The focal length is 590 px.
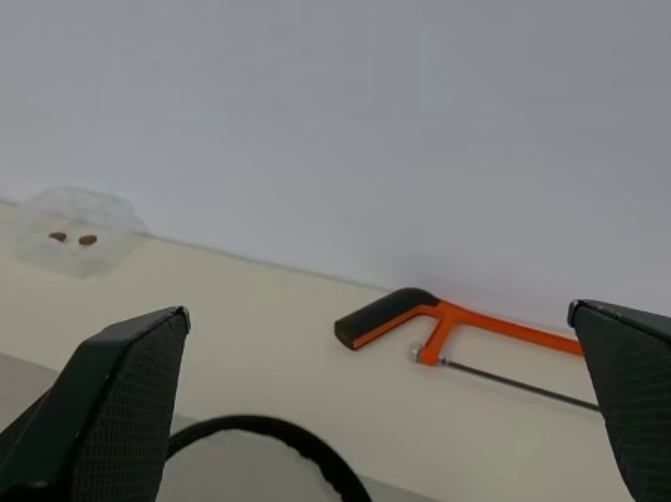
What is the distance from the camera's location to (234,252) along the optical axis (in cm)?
65.6

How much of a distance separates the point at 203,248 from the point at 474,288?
0.991 feet

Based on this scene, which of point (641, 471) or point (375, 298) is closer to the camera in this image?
point (641, 471)

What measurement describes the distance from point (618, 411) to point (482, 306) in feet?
1.617

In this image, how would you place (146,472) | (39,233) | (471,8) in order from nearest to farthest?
(146,472) < (471,8) < (39,233)

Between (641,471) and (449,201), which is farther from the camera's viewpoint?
(449,201)

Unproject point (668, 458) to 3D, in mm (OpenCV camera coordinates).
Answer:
(43, 27, 77)

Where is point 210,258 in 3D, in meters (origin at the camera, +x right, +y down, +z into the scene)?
(-0.138, 0.008, 0.652)

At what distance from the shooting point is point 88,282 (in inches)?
24.00

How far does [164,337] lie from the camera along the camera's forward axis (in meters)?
0.091

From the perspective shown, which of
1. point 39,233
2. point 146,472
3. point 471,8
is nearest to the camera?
point 146,472

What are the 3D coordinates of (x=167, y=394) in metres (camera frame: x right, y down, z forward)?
(-0.027, 0.023, 0.092)

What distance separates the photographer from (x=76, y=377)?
71 millimetres

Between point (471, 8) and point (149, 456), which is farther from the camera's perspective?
point (471, 8)

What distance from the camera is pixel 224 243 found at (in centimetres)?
65.6

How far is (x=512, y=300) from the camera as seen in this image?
561 mm

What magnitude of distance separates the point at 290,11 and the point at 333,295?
0.875 ft

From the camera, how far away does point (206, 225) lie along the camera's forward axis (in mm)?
654

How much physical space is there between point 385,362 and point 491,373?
0.089 metres

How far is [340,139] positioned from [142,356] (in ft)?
1.585

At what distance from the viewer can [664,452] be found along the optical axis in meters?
0.078

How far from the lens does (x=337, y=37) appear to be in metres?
0.505
